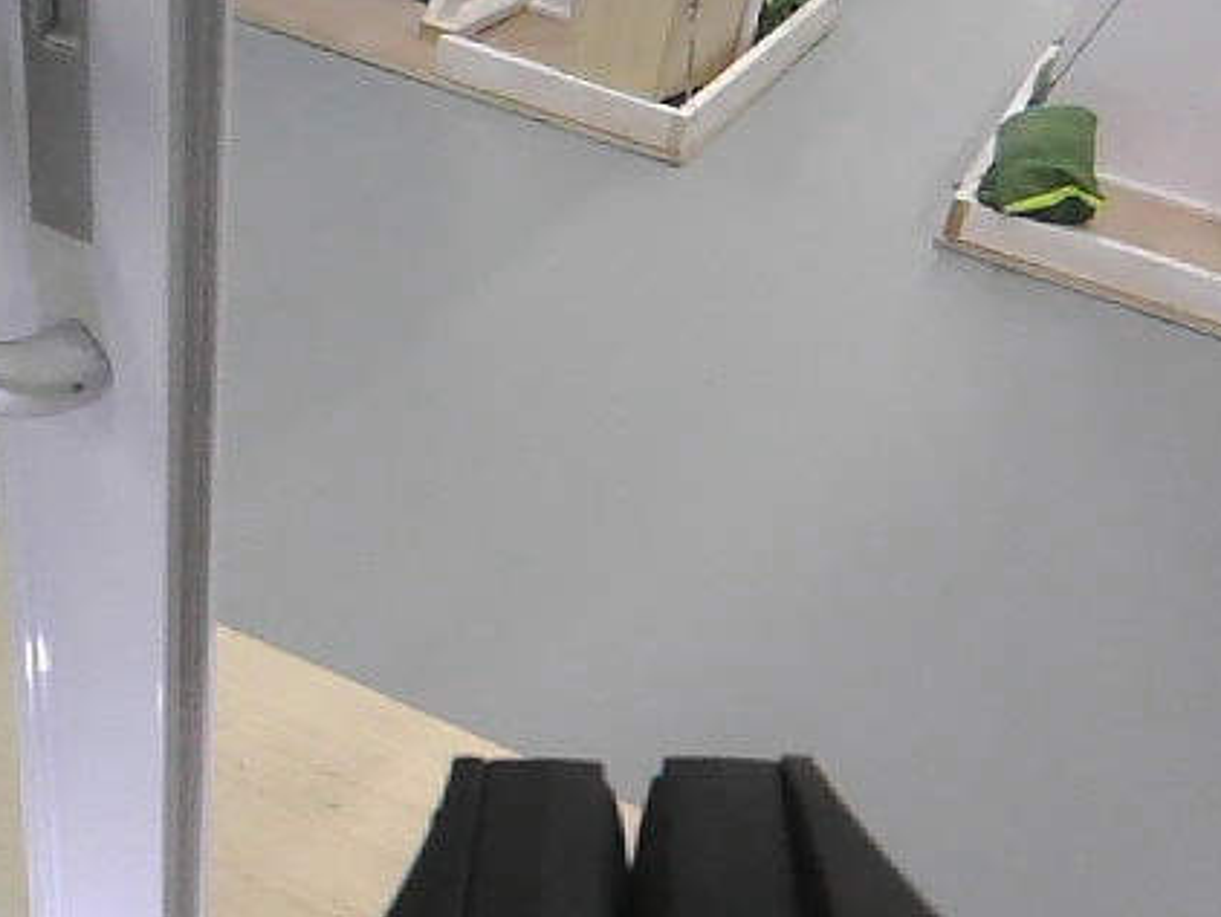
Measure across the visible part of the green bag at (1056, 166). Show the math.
Physical span ≈ 18.4 cm
Opposite edges: (990, 166), (1095, 166)
Apparent span = 1095 - 990 = 105 px
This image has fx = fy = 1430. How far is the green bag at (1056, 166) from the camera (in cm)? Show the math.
Distance = focal length * physical span / apparent span = 1430 * 18.4 / 105 = 250.6 cm
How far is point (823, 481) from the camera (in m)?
1.893
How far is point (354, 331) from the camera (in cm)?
200.2
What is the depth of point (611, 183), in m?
2.543
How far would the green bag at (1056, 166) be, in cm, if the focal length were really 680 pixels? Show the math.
Distance = focal length * physical span / apparent span = 680 * 18.4 / 105 = 119.2 cm
